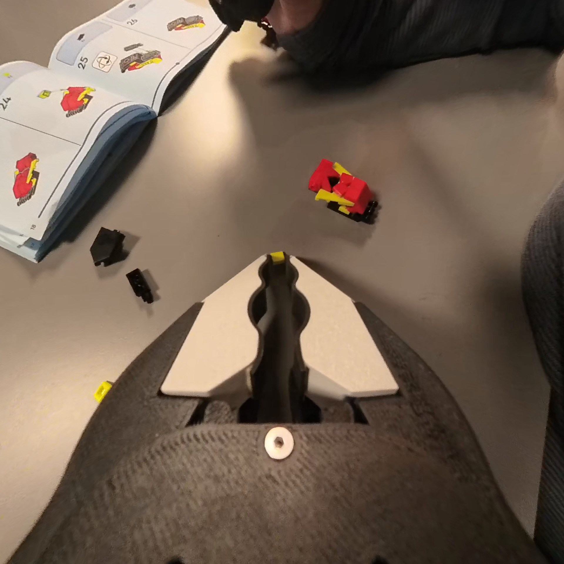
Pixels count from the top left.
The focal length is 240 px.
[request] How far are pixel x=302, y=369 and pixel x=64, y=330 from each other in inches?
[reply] 5.8 inches
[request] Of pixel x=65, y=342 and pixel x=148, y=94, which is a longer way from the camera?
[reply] pixel x=148, y=94
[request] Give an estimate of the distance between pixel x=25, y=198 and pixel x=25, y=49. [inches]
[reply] 6.5 inches
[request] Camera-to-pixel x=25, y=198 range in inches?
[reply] 5.7 inches
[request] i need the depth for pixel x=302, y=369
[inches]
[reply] 3.0 inches
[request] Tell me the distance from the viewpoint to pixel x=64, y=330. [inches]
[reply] 5.4 inches
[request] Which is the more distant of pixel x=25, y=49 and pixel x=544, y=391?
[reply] pixel x=25, y=49
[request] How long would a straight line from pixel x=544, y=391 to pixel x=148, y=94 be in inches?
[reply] 13.2 inches
